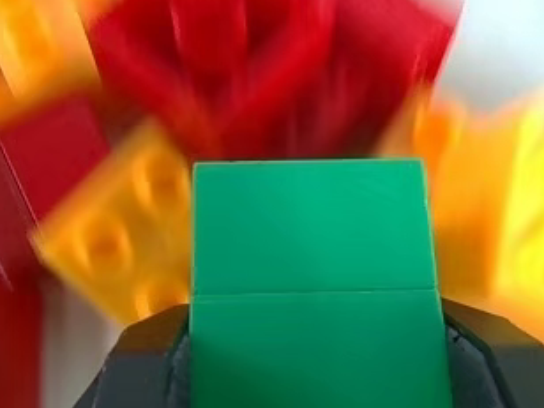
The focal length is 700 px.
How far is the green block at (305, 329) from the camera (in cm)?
8.8
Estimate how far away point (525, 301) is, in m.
0.106
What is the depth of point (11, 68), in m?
0.133
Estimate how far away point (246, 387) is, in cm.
8.5
